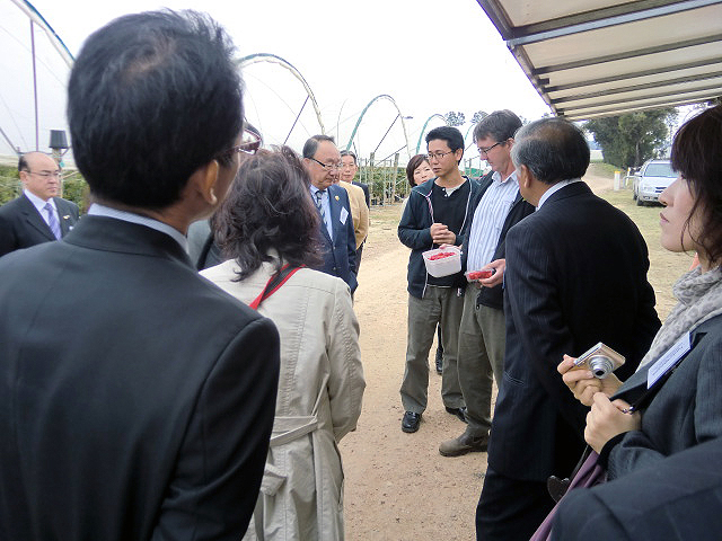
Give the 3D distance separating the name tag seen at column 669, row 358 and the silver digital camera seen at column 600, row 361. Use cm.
20 cm

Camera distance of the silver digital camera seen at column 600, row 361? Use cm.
114 cm

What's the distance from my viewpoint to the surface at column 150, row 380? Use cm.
78 cm

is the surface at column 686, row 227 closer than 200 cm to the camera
Yes

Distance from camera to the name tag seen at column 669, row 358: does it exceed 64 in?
No

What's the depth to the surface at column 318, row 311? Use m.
1.18 m

